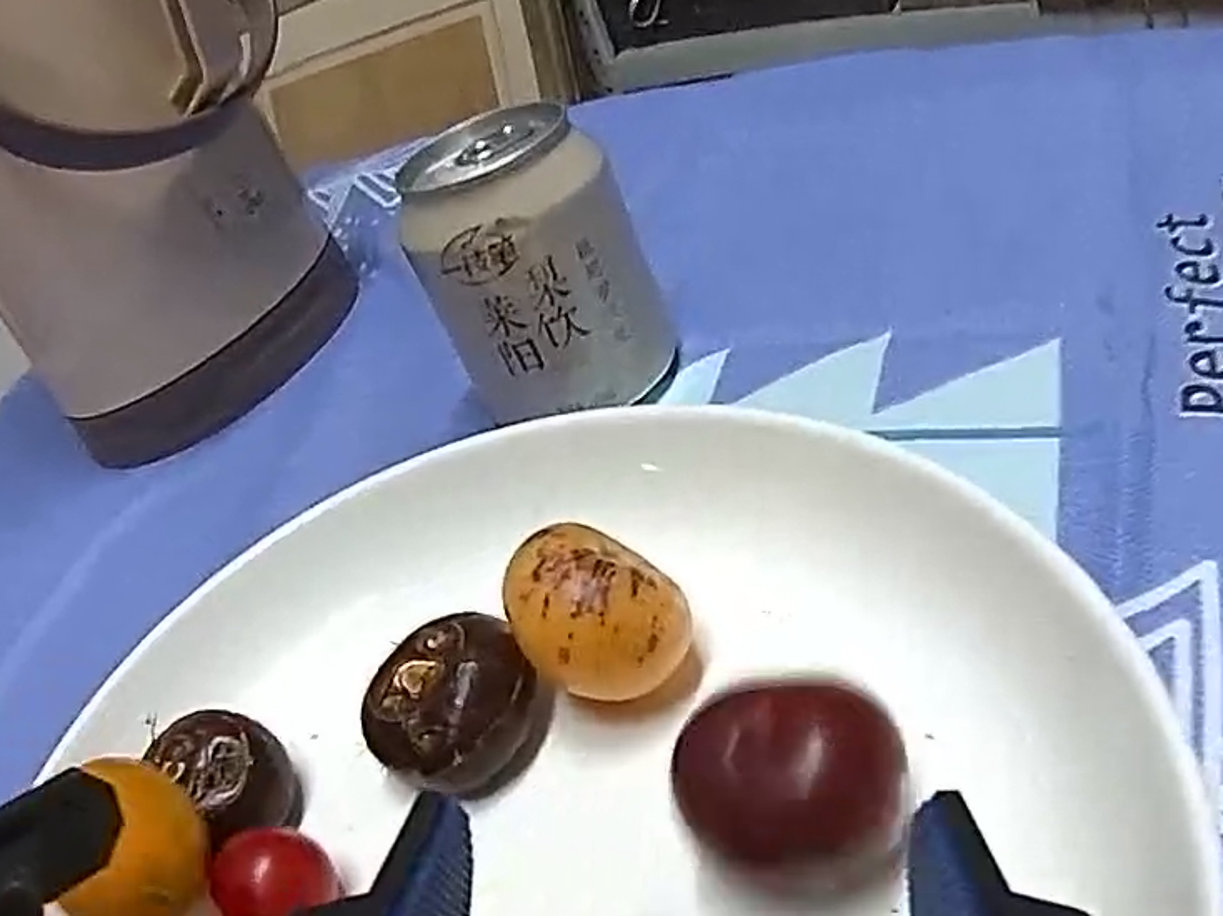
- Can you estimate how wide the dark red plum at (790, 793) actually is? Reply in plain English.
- The physical width of the dark red plum at (790, 793) comes out to 3.8 cm.
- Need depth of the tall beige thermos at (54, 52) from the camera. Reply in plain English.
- The range from the camera to the tall beige thermos at (54, 52) is 29.3 cm.
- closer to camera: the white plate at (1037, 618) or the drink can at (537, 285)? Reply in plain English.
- When the white plate at (1037, 618) and the drink can at (537, 285) are compared by distance to the camera, the closer is the white plate.
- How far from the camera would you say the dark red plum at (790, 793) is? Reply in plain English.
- The estimated depth of the dark red plum at (790, 793) from the camera is 15.7 cm.
